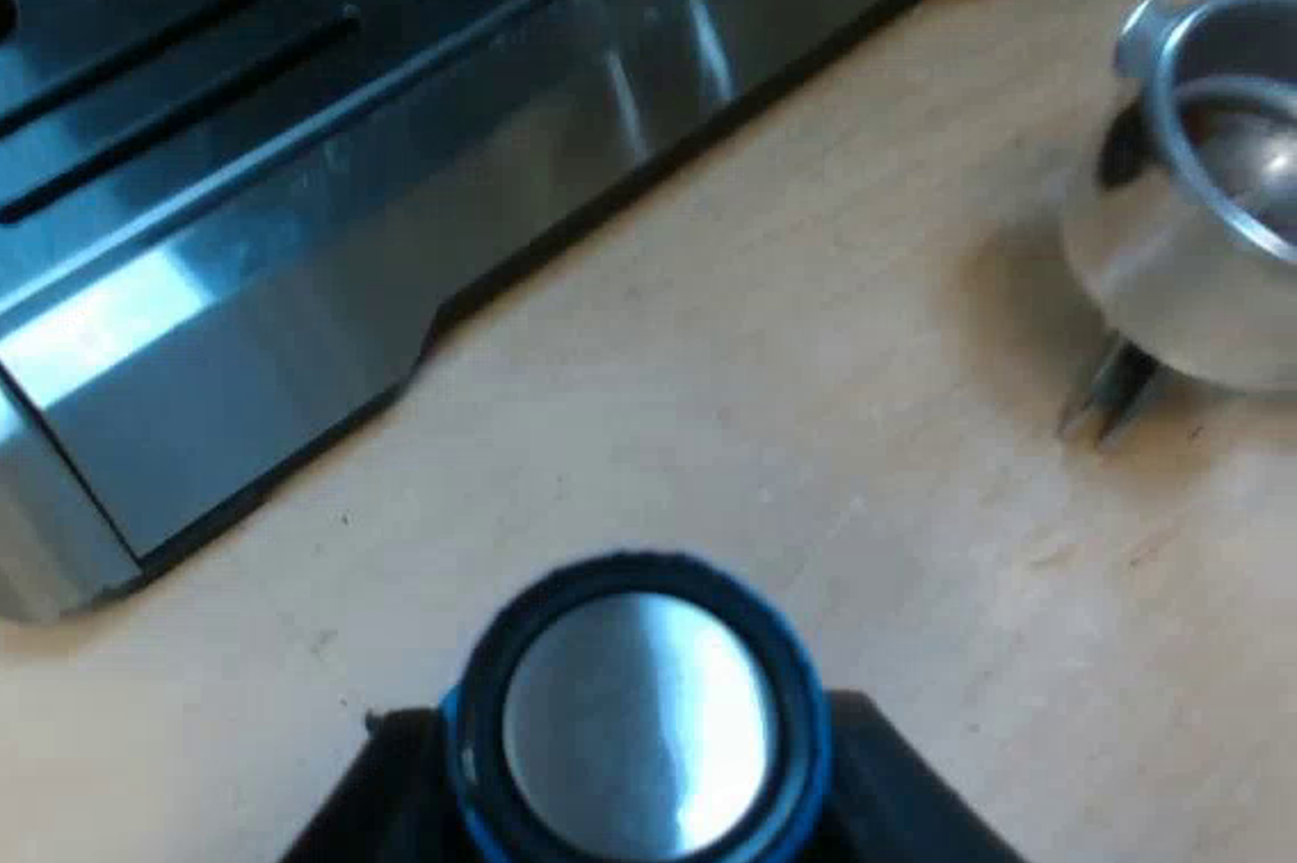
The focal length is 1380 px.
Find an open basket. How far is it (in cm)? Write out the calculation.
Pixel: (1209, 213)
Edges: (1179, 7), (1179, 370)
Span in the image = 370 - 7 = 363 px
Real span ~ 5.7 cm
Distance from the camera = focal length * real span / span in the image = 1380 * 5.7 / 363 = 21.7 cm
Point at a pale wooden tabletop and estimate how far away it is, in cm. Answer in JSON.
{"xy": [795, 444], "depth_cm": 26.2}
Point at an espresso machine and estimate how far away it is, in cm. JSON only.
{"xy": [291, 213], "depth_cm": 21.5}
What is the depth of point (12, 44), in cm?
22.3
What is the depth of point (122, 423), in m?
0.207
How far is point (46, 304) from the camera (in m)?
0.200
